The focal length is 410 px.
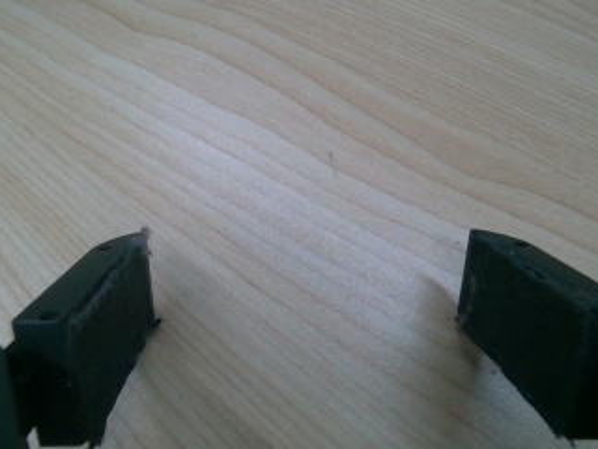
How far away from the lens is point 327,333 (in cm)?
10.4

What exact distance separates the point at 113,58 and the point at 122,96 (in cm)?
2.0

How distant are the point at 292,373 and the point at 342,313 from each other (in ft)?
0.066

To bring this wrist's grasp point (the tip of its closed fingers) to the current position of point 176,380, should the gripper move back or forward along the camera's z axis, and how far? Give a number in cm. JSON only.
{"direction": "back", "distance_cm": 1.8}

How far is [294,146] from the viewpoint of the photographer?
0.437 feet

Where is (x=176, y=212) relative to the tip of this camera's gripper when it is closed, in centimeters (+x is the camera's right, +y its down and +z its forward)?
(-3.7, -1.0, 0.5)

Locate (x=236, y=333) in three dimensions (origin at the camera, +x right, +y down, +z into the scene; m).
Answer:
(-0.016, 0.028, 0.102)

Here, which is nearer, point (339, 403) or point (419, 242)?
point (339, 403)

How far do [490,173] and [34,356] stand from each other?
0.131m

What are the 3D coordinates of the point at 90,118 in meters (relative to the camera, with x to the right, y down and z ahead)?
(-0.070, -0.036, 0.132)

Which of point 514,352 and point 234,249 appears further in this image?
point 234,249

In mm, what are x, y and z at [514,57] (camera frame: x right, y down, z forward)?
(84, -65, 164)

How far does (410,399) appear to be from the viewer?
0.098 m

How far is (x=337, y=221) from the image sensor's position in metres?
0.120

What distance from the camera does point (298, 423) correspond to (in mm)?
93

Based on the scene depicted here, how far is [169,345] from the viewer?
0.324ft

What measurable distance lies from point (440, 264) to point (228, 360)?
0.063 meters

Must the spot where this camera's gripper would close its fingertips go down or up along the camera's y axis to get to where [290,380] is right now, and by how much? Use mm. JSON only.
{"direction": "down", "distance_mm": 31}

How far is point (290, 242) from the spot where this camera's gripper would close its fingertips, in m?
0.005

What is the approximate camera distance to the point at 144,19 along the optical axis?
15.8 centimetres

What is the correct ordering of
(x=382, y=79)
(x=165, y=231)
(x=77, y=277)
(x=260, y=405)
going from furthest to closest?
(x=382, y=79), (x=165, y=231), (x=260, y=405), (x=77, y=277)

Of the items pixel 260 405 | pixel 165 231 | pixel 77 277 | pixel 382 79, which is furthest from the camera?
pixel 382 79

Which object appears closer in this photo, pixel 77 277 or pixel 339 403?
pixel 77 277

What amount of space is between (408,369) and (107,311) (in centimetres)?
7.1

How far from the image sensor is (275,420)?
0.093 m

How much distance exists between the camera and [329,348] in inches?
4.02

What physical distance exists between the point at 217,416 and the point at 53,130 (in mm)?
104
